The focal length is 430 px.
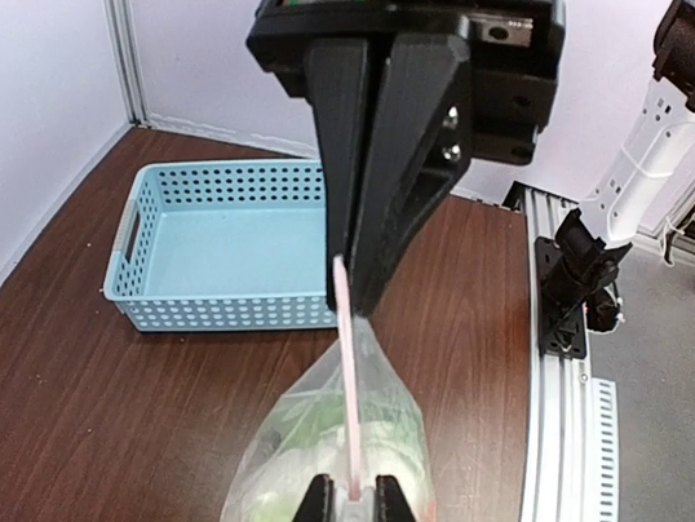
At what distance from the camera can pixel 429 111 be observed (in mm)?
106

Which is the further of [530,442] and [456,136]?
[530,442]

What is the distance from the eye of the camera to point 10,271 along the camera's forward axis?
1.603 ft

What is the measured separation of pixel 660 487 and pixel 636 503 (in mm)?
48

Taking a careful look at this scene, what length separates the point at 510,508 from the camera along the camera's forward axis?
1.245ft

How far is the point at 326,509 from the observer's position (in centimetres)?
7.5

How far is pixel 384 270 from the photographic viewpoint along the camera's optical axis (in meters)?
0.126

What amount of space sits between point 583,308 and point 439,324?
217 mm

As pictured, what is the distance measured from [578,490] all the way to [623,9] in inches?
23.66

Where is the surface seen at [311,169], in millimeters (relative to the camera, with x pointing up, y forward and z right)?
(119, 559, -46)

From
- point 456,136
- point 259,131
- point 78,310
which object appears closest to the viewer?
point 456,136

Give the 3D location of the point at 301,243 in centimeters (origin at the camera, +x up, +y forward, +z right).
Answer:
(2.3, 56.8, -6.0)

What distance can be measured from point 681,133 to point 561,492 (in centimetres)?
38.5

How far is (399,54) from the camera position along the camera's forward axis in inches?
4.24

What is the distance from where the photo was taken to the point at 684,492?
15.11 inches

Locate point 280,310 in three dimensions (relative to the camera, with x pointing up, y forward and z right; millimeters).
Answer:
(-52, 446, -69)

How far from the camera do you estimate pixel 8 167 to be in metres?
0.470

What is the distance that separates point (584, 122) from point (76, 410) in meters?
0.777

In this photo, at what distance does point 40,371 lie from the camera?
41.1cm

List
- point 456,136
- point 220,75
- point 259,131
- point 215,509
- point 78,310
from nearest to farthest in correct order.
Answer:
point 456,136 < point 215,509 < point 78,310 < point 220,75 < point 259,131

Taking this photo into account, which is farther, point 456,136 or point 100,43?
point 100,43

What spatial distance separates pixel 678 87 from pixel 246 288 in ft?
1.667

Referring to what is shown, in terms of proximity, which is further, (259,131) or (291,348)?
(259,131)
